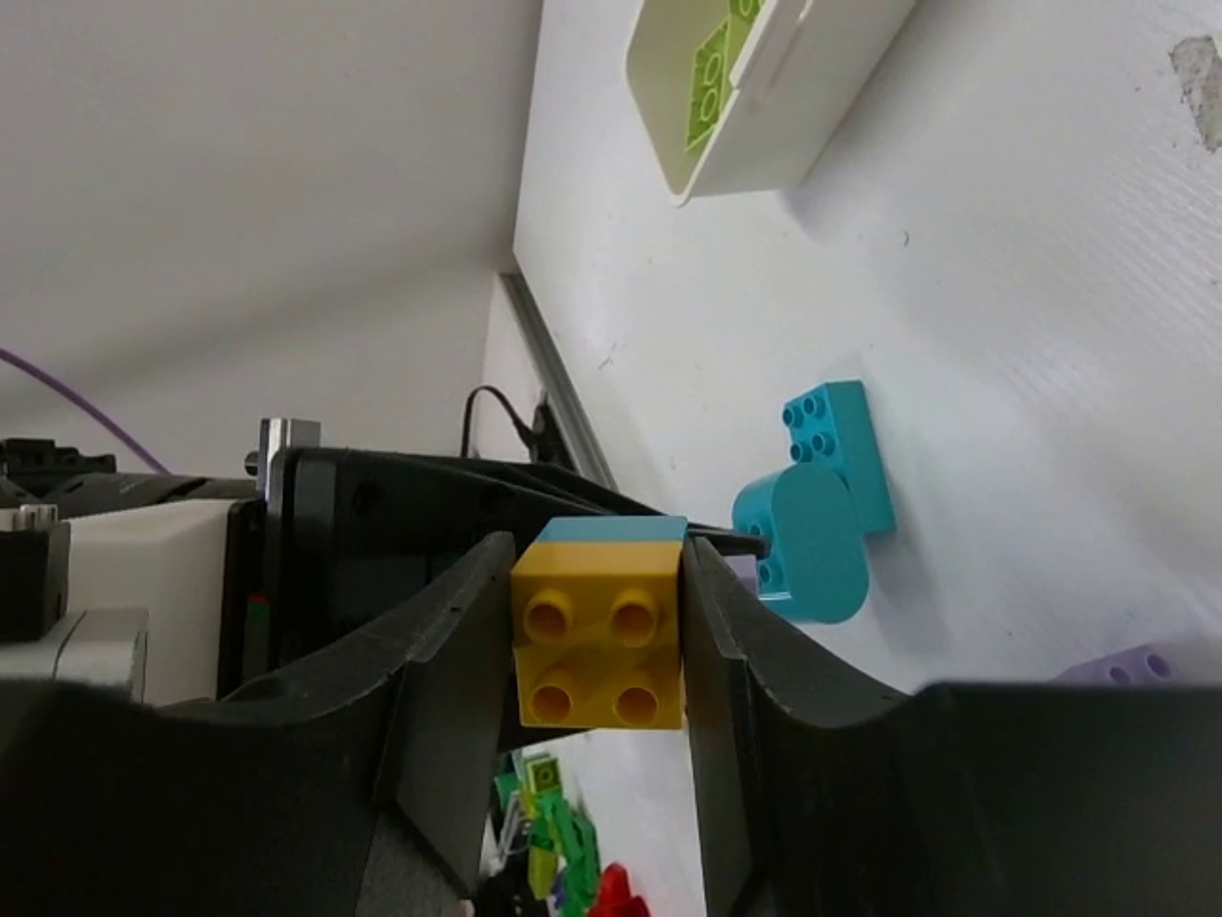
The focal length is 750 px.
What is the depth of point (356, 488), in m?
0.156
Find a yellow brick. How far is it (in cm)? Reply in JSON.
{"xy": [596, 602], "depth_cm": 13.5}
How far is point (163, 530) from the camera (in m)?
0.132
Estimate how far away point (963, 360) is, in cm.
26.6
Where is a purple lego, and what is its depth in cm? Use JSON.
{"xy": [1135, 667], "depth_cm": 20.5}
